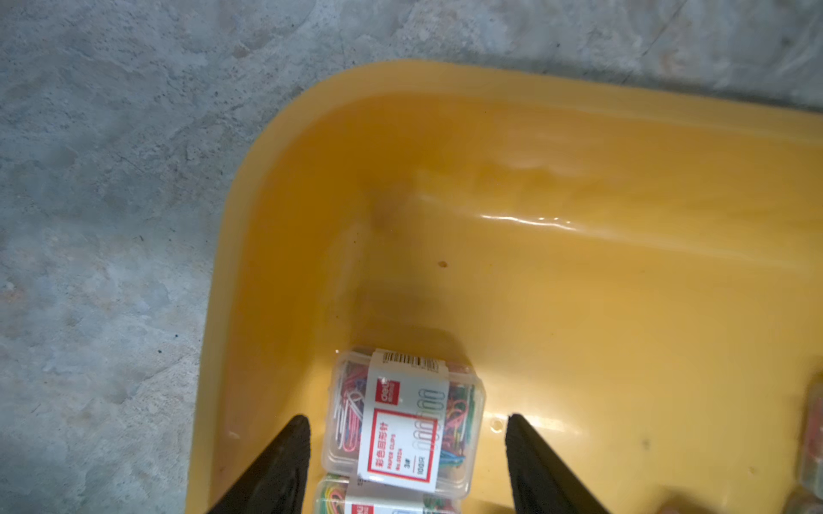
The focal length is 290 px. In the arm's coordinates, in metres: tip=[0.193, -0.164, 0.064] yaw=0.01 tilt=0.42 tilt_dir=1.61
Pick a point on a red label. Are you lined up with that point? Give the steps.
Red label: at (387, 395)
Going straight down, the gripper lands at: (407, 385)
Error right in the image ≈ -0.008 m
Error up in the image ≈ -0.004 m
Image right, in the arm's axes = (cos(yaw), sin(yaw)) = (cos(0.01), sin(0.01)) = (1.000, 0.010)
Image up, in the arm's axes = (-sin(yaw), cos(yaw)) = (-0.010, 1.000)
Move = error right × image right + error up × image up = -0.008 × (1.000, 0.010) + (-0.004) × (-0.010, 1.000) = (-0.008, -0.004) m
Goal = tip + move = (0.193, -0.164) + (-0.008, -0.004) = (0.185, -0.168) m
Distance to move = √((-0.008)² + (-0.004)²) = 0.009 m
Lined up (within 0.02 m)? 0.009 < 0.02, so yes
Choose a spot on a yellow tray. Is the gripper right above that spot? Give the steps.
Yellow tray: at (570, 234)
Going straight down, the gripper lands at: (407, 385)
Error right in the image ≈ 0.080 m
Error up in the image ≈ 0.060 m
Image right, in the arm's axes = (cos(yaw), sin(yaw)) = (cos(0.01), sin(0.01)) = (1.000, 0.010)
Image up, in the arm's axes = (-sin(yaw), cos(yaw)) = (-0.010, 1.000)
Move = error right × image right + error up × image up = 0.080 × (1.000, 0.010) + 0.060 × (-0.010, 1.000) = (0.079, 0.061) m
Goal = tip + move = (0.193, -0.164) + (0.079, 0.061) = (0.272, -0.103) m
Distance to move = √(0.079² + 0.061²) = 0.100 m
Lined up (within 0.02 m)? 0.100 ≥ 0.02, so no
